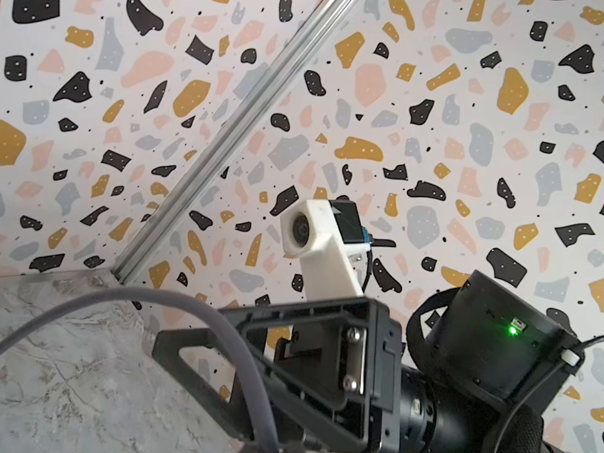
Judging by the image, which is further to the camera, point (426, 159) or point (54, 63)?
point (426, 159)

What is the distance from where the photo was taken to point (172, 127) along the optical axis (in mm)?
619

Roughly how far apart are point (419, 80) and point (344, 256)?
20.34 inches

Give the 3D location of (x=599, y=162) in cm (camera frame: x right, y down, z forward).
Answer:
(42.0, -8.5, 64.2)

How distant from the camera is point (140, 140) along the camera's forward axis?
0.59 meters

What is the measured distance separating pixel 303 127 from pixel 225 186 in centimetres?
16.6

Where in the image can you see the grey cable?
(89,305)

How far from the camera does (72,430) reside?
0.46 metres

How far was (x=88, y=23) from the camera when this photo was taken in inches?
16.15

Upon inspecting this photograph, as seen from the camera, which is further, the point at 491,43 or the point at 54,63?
the point at 491,43

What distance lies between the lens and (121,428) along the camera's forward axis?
51.7 cm

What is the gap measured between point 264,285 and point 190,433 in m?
0.24

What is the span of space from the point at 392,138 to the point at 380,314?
0.53 meters

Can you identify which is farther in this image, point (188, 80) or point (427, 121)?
point (427, 121)

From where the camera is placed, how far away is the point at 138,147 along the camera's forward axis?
0.59 metres

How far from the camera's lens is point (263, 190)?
730 millimetres

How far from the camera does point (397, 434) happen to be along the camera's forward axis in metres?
0.20

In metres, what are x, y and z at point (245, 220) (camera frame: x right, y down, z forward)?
(-0.101, -0.010, 0.736)
